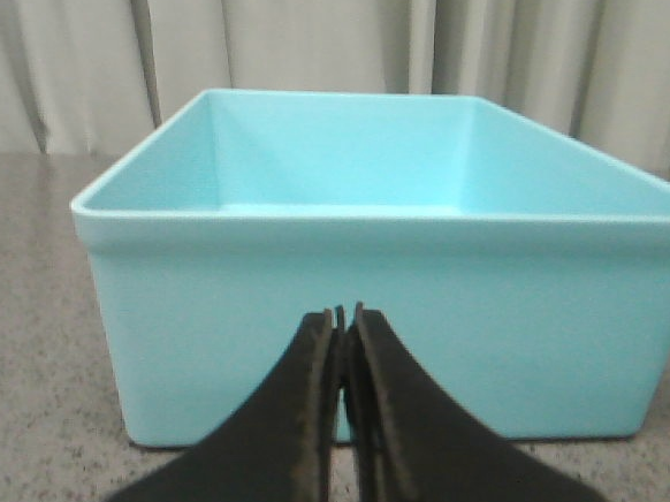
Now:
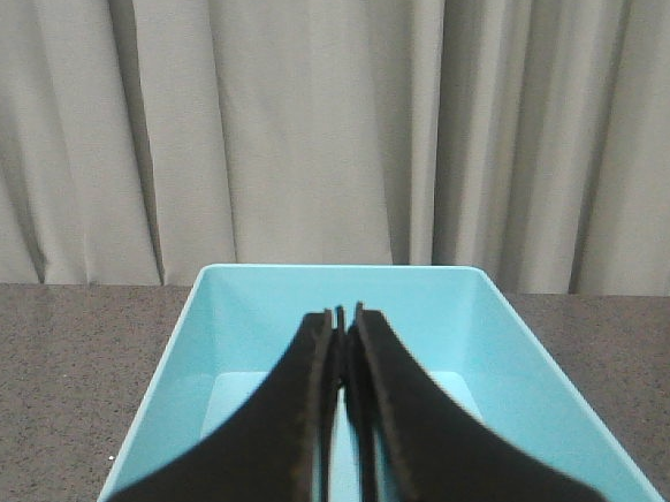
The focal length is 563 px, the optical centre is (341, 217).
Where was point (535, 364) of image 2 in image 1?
[536, 140]
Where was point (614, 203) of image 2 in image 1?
[612, 70]
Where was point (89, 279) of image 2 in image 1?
[90, 148]
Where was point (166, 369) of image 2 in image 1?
[174, 130]
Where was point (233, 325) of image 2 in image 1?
[236, 155]
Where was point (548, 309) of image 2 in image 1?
hidden
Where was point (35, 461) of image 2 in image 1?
[44, 255]
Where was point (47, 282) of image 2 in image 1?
[48, 152]
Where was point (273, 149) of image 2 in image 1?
[272, 10]
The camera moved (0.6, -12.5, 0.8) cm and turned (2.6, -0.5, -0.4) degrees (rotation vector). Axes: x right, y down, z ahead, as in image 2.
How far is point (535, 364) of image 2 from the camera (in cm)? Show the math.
In image 1: (536, 140)
Lens distortion: small
Without the rotation = (536, 140) rotated by (-2.6, 0.5, 0.4) degrees = (541, 167)
Shift in y = 167 - 364 = -197 px
Pixels from centre = 167 - 217 = -50 px
Depth = (focal length * move down - pixels from centre * move ahead) / shift = (563 * (-12.5) - (-50) * 0.8) / (-197) = (-7037.5 - (-40)) / (-197) = -6997.5 / (-197) = 35.5 cm
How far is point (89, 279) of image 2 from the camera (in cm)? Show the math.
In image 1: (90, 148)
Lens distortion: small
Without the rotation = (90, 148) rotated by (-2.6, 0.5, 0.4) degrees = (97, 172)
Shift in y = 172 - 279 = -107 px
Pixels from centre = 172 - 217 = -45 px
Depth = (focal length * move down - pixels from centre * move ahead) / shift = (563 * (-12.5) - (-45) * 0.8) / (-107) = (-7037.5 - (-36)) / (-107) = -7001.5 / (-107) = 65.4 cm
